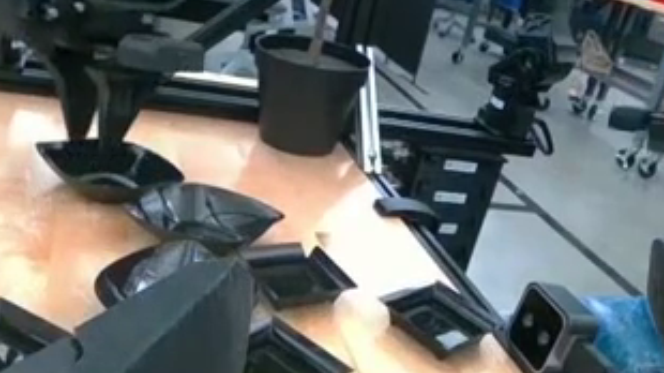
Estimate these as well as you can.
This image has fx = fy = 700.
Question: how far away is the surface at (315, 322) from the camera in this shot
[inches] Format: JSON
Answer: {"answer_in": 17.3}

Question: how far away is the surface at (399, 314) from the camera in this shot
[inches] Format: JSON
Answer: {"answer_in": 17.8}

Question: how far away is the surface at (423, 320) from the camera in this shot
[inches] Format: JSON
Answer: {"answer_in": 17.7}

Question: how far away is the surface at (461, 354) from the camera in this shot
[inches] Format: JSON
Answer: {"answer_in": 17.4}

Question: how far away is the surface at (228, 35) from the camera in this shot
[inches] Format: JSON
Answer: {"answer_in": 28.6}

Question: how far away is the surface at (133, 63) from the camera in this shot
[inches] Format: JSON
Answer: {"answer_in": 19.0}

